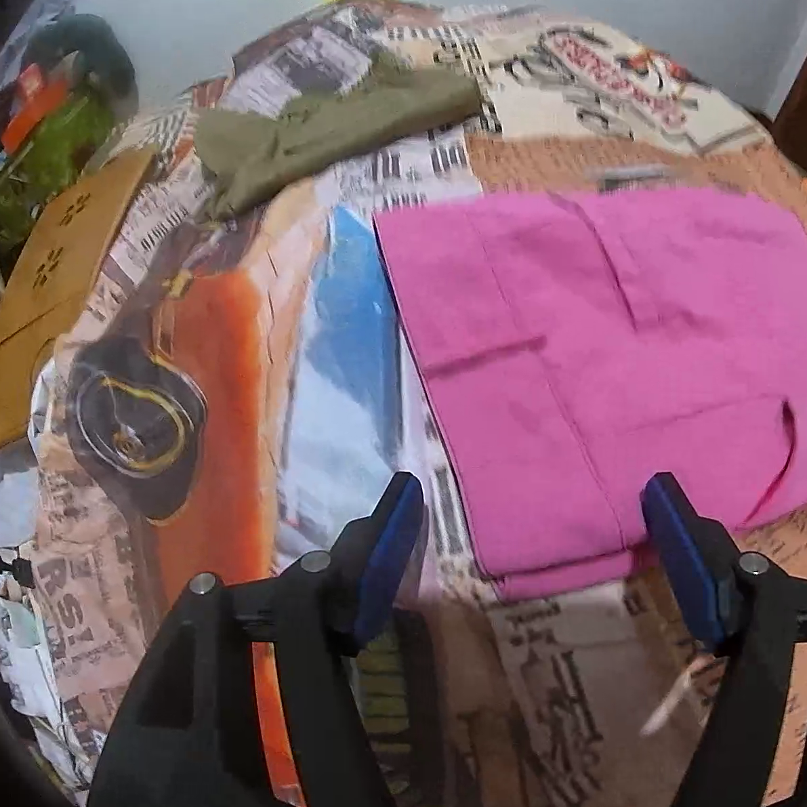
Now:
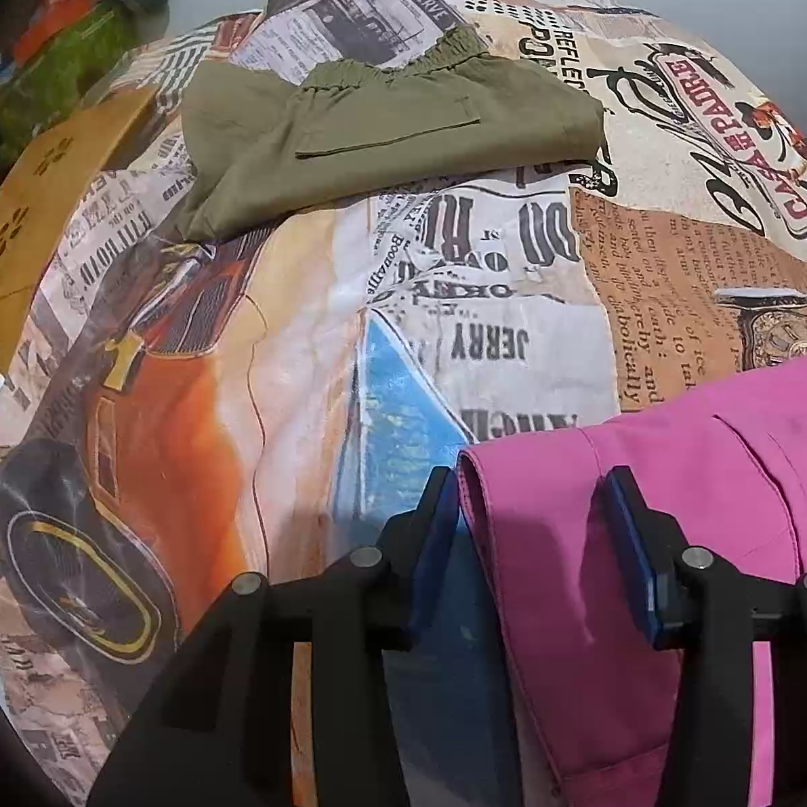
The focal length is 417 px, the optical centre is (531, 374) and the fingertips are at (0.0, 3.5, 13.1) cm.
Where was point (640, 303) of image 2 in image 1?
[521, 187]
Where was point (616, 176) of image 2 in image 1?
[500, 121]
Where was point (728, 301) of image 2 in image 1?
[594, 179]
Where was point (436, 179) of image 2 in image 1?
[375, 148]
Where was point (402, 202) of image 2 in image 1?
[355, 162]
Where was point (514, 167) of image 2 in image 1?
[426, 129]
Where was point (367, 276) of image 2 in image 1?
[337, 198]
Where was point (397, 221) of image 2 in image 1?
[353, 170]
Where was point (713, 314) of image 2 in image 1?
[579, 187]
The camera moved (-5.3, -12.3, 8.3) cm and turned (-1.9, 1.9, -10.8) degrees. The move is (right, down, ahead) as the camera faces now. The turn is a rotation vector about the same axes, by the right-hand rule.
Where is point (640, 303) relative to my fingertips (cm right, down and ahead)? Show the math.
In image 1: (521, 187)
Lens distortion: too large to triangulate
Depth by eye ≈ 20.7 cm
Right of the camera ≈ 5.6 cm
Down from the camera ≈ -3.7 cm
Offset = (right, down, depth) - fingertips = (5.6, -3.7, 20.7) - (0.0, 3.5, 13.1) = (5.6, -7.2, 7.6) cm
Between the fingers? no
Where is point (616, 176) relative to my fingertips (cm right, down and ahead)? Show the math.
In image 1: (500, 121)
Lens distortion: too large to triangulate
Depth by eye ≈ 26.3 cm
Right of the camera ≈ 6.0 cm
Down from the camera ≈ -13.8 cm
Offset = (right, down, depth) - fingertips = (6.0, -13.8, 26.3) - (0.0, 3.5, 13.1) = (6.0, -17.3, 13.2) cm
Between the fingers? no
